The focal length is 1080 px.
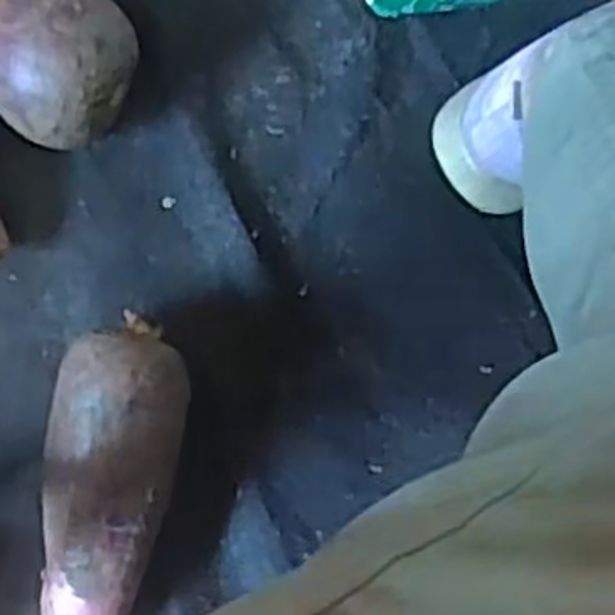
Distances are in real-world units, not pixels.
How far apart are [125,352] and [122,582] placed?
132 millimetres

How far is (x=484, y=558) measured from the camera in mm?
256

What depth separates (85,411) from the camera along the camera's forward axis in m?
0.58

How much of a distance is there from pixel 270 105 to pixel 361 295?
0.13 metres

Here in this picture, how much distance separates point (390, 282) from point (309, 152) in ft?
0.31

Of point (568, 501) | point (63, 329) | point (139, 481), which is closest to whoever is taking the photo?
point (568, 501)

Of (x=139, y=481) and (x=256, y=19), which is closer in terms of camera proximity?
(x=139, y=481)

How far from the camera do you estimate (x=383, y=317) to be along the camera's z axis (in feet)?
2.16

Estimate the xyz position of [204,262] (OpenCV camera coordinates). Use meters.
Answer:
(-0.063, -0.028, 0.655)

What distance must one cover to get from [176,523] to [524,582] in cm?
41.9

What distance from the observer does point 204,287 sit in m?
0.65

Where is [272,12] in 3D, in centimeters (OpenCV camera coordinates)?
(-2.2, -18.2, 66.9)

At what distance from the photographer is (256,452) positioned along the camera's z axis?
0.65 m

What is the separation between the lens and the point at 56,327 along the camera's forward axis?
64.9 centimetres

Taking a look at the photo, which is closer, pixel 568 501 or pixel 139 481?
pixel 568 501

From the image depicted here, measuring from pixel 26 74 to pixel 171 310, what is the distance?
6.43 inches

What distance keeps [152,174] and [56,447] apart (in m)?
0.18

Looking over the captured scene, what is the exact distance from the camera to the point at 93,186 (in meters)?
0.66

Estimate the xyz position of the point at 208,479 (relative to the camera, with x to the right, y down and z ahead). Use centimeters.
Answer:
(-6.0, 10.4, 64.9)

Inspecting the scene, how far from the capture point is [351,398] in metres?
0.65

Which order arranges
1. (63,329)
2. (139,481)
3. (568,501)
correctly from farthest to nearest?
(63,329) → (139,481) → (568,501)

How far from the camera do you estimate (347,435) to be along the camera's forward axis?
2.139 ft
